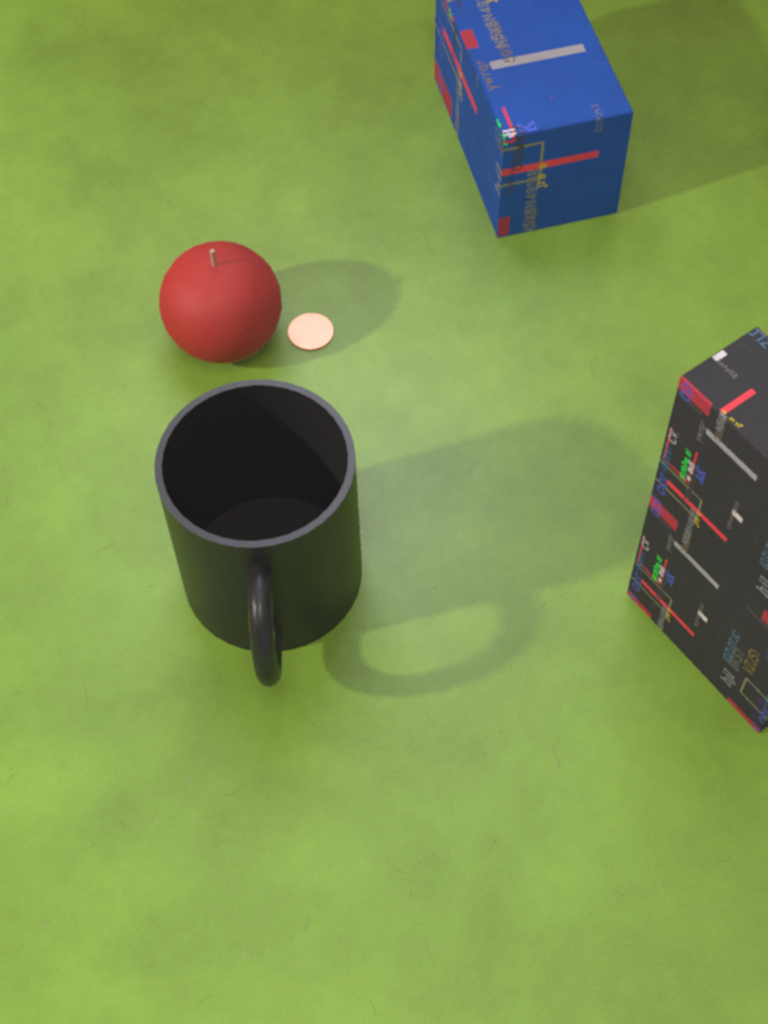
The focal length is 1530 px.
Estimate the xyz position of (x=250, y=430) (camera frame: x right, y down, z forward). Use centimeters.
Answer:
(-5.9, -3.6, 67.6)

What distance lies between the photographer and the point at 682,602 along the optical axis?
655mm

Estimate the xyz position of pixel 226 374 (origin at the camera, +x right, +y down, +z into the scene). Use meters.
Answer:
(-0.079, -0.069, 0.769)

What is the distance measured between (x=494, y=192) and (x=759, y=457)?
302mm

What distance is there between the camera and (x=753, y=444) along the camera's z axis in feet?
1.77

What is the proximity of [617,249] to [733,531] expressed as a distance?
266 millimetres

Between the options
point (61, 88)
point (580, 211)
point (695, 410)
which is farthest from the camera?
point (61, 88)

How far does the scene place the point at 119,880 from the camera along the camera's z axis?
0.63 meters

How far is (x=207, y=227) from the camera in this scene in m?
0.82

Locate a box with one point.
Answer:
(533, 109)

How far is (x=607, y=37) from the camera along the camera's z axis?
892 millimetres

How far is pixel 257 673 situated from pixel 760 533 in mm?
208

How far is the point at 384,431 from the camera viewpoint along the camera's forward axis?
2.456 feet

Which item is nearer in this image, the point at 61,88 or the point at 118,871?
the point at 118,871

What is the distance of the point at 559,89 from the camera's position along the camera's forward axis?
2.512ft

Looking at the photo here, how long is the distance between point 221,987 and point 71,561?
0.697ft

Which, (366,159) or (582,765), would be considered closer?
(582,765)

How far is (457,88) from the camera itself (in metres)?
0.82
